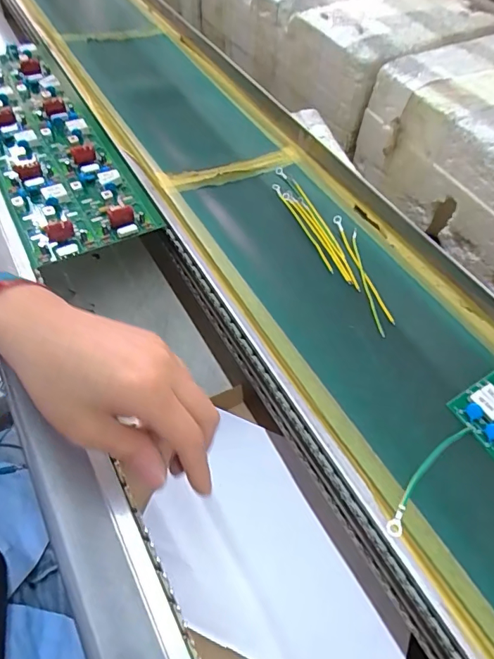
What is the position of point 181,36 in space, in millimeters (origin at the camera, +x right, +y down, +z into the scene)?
(-107, -480, 713)

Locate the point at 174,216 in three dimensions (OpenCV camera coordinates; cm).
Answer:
(-7.3, -11.5, 44.8)

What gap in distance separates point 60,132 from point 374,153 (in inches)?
16.75

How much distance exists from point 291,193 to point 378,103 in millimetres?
236

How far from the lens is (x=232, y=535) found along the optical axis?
38.0cm

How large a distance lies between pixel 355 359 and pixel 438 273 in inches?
5.44

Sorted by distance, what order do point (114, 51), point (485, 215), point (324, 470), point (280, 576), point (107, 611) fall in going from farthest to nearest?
1. point (114, 51)
2. point (485, 215)
3. point (280, 576)
4. point (324, 470)
5. point (107, 611)

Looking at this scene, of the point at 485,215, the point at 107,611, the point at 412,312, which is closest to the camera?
the point at 107,611

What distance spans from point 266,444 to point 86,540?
183 millimetres

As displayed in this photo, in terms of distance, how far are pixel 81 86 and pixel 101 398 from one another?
539mm

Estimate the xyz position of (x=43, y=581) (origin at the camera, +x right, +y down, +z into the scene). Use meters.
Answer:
(-0.184, 0.227, 0.407)

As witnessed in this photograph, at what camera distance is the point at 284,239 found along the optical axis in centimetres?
44.5

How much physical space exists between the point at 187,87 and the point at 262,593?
631 mm

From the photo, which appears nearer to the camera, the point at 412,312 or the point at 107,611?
the point at 107,611

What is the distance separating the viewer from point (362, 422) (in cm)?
34.0

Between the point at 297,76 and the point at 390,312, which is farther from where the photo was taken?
the point at 297,76

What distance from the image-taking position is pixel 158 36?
731mm

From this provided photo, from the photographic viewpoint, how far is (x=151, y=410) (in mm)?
230

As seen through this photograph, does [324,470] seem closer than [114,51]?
Yes

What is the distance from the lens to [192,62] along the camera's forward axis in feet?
2.261

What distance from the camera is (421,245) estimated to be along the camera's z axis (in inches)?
17.46

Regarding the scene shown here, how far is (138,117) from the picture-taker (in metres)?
0.560

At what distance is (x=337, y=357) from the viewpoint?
0.365 m
